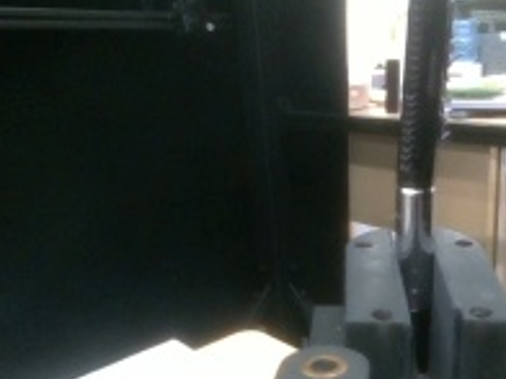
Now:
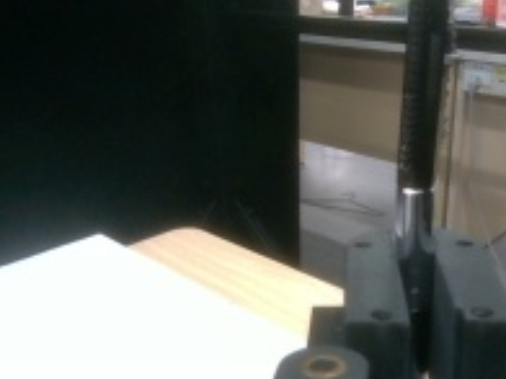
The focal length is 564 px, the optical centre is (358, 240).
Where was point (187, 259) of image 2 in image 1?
[250, 362]
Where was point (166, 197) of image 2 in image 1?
[225, 281]
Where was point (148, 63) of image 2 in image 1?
[211, 160]
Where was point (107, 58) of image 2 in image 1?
[175, 158]
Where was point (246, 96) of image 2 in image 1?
[300, 188]
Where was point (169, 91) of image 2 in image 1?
[229, 184]
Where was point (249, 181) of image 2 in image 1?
[302, 266]
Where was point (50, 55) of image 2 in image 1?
[126, 159]
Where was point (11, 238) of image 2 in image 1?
[85, 324]
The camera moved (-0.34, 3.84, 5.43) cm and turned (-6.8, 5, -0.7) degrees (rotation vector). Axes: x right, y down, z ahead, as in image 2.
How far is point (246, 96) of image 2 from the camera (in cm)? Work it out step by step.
Same point in image 1: (300, 188)
Lens distortion: small
Corrected for the turn = (300, 188) rotated by (6.8, -5, 0.7) degrees = (249, 117)
Parallax in y = 117 - 96 = 21 px
Pixels from centre = 117 - 240 = -123 px
Depth = (focal length * move down - pixels from centre * move ahead) / parallax = (564 * 3.84 - (-123) * 5.43) / 21 = (2165.76 - (-667.89)) / 21 = 2833.65 / 21 = 134.9 cm
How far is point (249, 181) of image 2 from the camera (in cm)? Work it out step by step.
Same point in image 1: (302, 266)
Lens distortion: small
Corrected for the turn = (302, 266) rotated by (6.8, -5, 0.7) degrees = (252, 198)
Parallax in y = 198 - 181 = 17 px
Pixels from centre = 198 - 240 = -42 px
Depth = (focal length * move down - pixels from centre * move ahead) / parallax = (564 * 3.84 - (-42) * 5.43) / 17 = (2165.76 - (-228.06)) / 17 = 2393.82 / 17 = 140.8 cm
